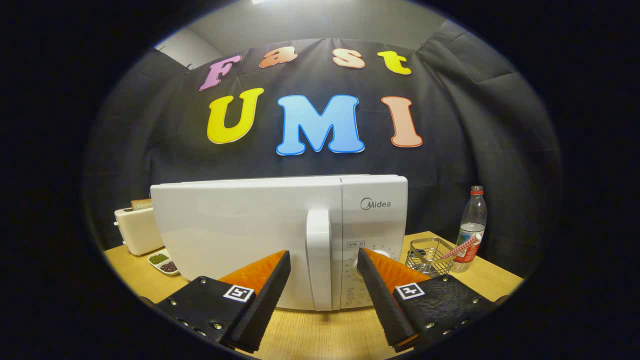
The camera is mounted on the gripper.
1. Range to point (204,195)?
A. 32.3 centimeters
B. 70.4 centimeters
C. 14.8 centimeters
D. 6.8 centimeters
C.
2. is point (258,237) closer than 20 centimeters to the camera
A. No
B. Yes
B.
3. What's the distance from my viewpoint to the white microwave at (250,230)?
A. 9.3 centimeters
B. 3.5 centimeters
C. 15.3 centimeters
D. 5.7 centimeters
C.
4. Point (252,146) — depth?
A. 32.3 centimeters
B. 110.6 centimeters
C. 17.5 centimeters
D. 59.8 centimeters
D.
